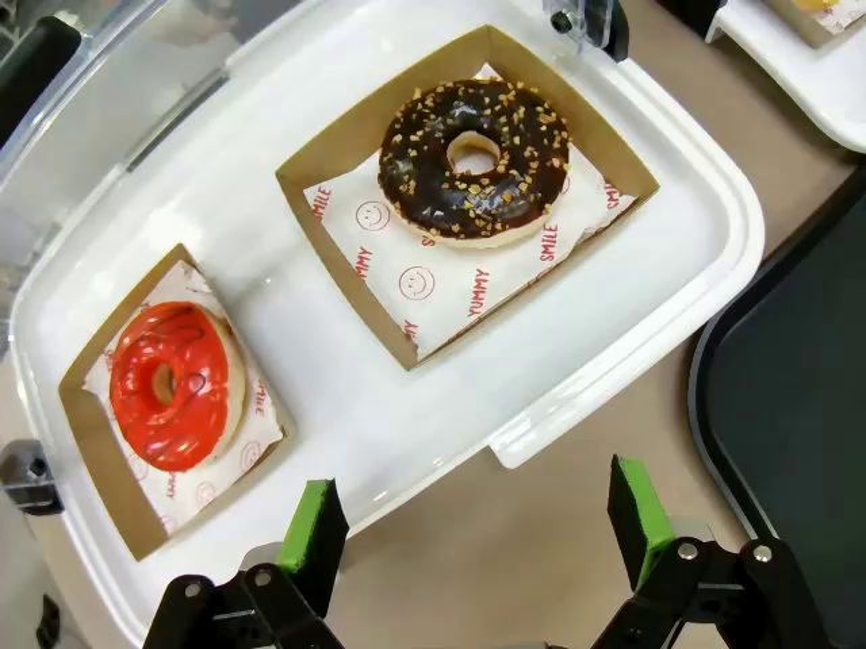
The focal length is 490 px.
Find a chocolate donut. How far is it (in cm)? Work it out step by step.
Position in the image: (464, 210)
Opposite edges: (380, 162), (566, 162)
Span in pixels = 566 - 380 = 186 px
Real span ~ 8.8 cm
Depth = focal length * real span / span in pixels = 490 * 8.8 / 186 = 23.2 cm
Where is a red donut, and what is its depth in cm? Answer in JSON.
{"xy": [179, 384], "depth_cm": 23.5}
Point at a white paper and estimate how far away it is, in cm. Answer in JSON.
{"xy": [179, 496], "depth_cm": 26.1}
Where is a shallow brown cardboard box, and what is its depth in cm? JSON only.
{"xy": [349, 141], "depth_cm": 24.4}
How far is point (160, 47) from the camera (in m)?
0.235
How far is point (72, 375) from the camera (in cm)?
26.9
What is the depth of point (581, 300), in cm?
22.9
